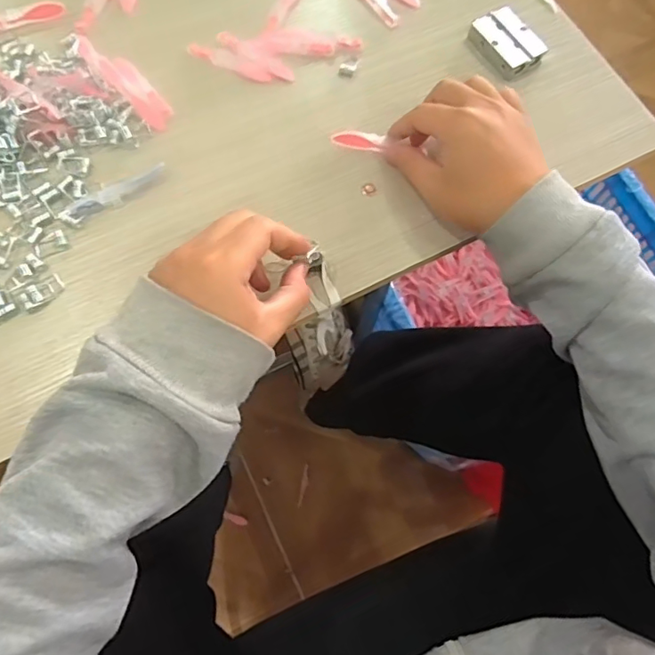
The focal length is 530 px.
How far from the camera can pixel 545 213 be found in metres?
0.346

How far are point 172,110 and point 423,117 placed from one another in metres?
0.213

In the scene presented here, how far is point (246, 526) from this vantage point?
41.99 inches

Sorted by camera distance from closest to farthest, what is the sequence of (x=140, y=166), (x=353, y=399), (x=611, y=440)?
(x=611, y=440) → (x=140, y=166) → (x=353, y=399)

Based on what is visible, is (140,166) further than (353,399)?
No

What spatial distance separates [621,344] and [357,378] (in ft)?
1.380

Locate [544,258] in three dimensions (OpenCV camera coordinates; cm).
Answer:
(14.8, -4.7, 35.2)

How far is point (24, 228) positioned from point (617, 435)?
0.462m

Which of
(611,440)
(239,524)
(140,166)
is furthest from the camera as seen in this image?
(239,524)

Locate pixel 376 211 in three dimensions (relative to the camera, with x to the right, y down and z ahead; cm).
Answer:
(4.0, -9.4, 42.0)

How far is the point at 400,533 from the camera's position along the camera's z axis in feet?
3.523

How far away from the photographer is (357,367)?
0.736m

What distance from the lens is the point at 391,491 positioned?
1098 mm

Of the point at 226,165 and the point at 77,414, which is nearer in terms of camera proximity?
the point at 77,414

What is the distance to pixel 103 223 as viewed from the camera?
41.4 centimetres

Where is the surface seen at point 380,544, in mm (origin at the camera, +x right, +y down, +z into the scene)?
(107, 429, 1075)

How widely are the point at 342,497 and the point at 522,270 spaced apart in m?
0.834

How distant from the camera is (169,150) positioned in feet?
1.417

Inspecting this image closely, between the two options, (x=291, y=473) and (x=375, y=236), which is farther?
(x=291, y=473)

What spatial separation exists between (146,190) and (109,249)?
0.185 ft

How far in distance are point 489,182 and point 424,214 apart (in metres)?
0.077

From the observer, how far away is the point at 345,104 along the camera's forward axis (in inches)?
17.87

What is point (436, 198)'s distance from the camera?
15.31 inches
